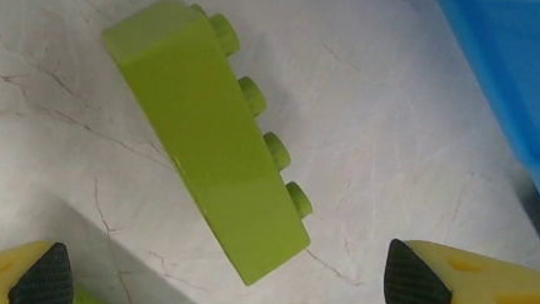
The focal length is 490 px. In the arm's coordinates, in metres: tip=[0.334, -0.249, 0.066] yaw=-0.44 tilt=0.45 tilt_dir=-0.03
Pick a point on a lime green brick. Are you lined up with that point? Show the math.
Lime green brick: at (206, 136)
Spot straight below the gripper: (197, 224)
Gap right in the image ≈ 0.002 m
Gap up in the image ≈ 0.021 m
Image right, in the arm's axes = (cos(yaw), sin(yaw)) = (cos(-0.44), sin(-0.44)) = (0.905, -0.426)
Image up, in the arm's axes = (-sin(yaw), cos(yaw)) = (0.426, 0.905)
Move = gap right × image right + gap up × image up = 0.002 × (0.905, -0.426) + 0.021 × (0.426, 0.905) = (0.011, 0.018) m
Goal = tip + move = (0.334, -0.249) + (0.011, 0.018) = (0.345, -0.231) m
Distance to move = √(0.011² + 0.018²) = 0.021 m
Lined up (within 0.02 m)? 0.021 ≥ 0.02, so no
